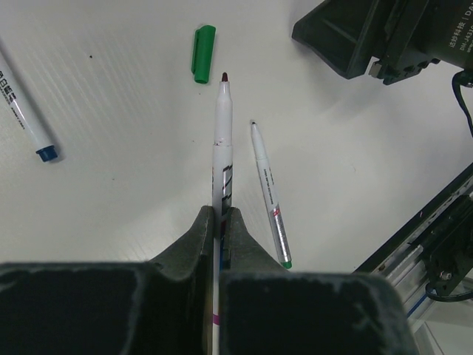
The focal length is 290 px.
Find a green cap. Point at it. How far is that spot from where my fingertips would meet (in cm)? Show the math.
Where the fingertips would meet: at (238, 216), depth ≈ 14.9 cm
Green cap: at (204, 38), depth ≈ 21.3 cm
Forward = object depth - fingertip depth = 21.3 - 14.9 = 6.4 cm
Right of the fingertips ≈ -2.4 cm
Down from the fingertips ≈ -12.3 cm
Distance = sqrt(forward^2 + right^2 + down^2) = sqrt(6.4^2 + (-2.4)^2 + (-12.3)^2) = 14.1 cm
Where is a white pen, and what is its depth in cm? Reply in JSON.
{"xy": [268, 186], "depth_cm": 24.2}
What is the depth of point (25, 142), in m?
0.176
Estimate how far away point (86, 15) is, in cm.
18.7
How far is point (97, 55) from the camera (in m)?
0.190
